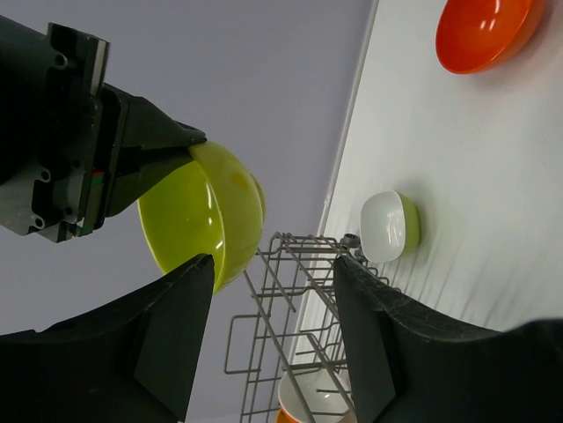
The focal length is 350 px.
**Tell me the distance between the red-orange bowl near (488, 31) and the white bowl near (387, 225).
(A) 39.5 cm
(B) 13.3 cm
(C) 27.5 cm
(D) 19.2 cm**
C

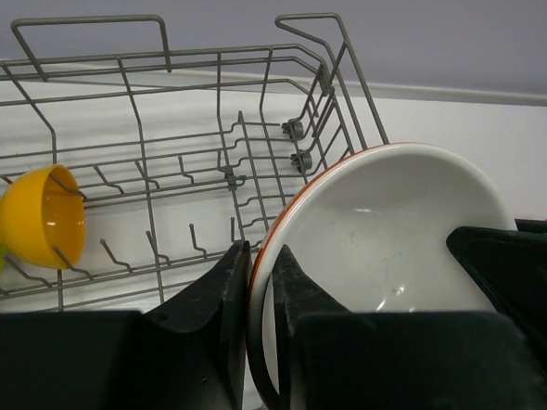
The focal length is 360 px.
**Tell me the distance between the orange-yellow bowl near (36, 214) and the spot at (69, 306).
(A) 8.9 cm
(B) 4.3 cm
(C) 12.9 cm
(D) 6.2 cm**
C

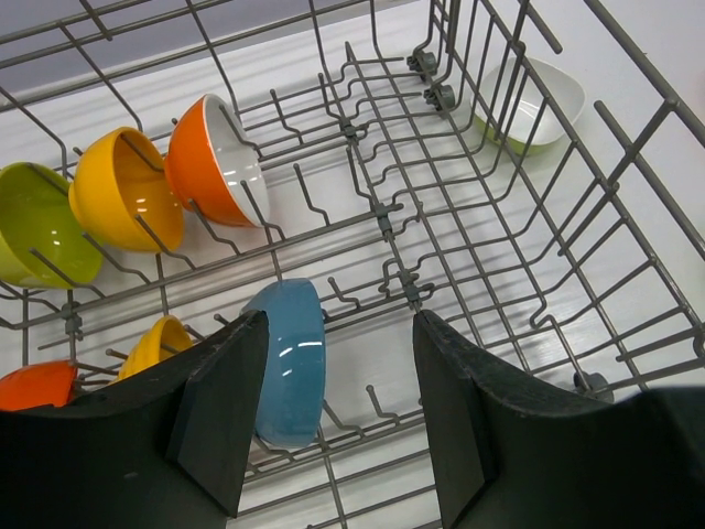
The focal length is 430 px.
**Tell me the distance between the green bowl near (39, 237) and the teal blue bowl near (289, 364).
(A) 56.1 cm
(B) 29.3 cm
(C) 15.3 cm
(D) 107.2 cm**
B

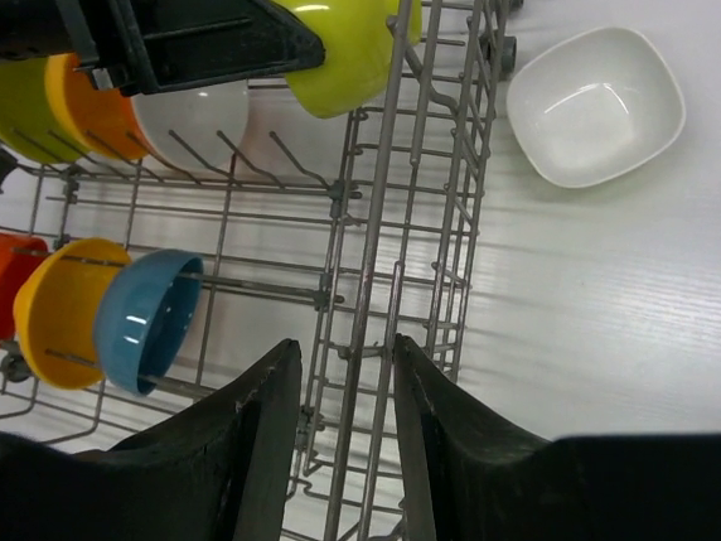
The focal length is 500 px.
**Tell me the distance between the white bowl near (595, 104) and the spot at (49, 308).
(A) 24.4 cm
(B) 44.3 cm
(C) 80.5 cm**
B

